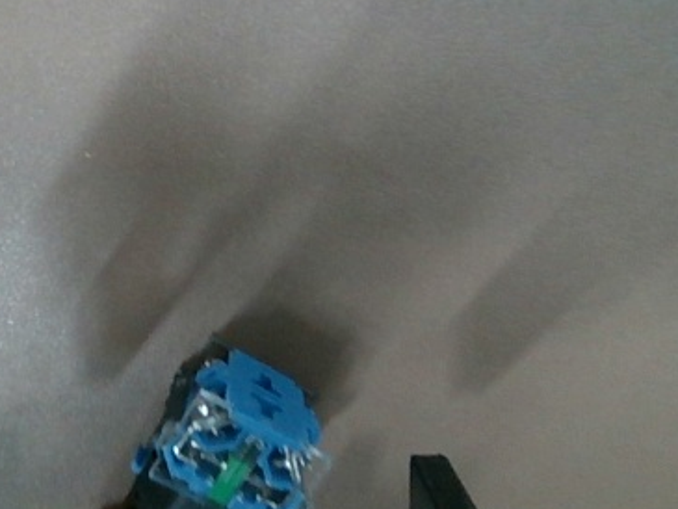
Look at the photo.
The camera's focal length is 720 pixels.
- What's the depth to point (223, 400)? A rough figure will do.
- approx. 6 inches
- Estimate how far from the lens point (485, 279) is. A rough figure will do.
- approx. 7 inches
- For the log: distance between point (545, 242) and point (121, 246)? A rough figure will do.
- approx. 4 inches
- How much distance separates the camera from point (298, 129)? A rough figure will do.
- approx. 6 inches
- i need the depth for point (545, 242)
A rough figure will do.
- approx. 7 inches
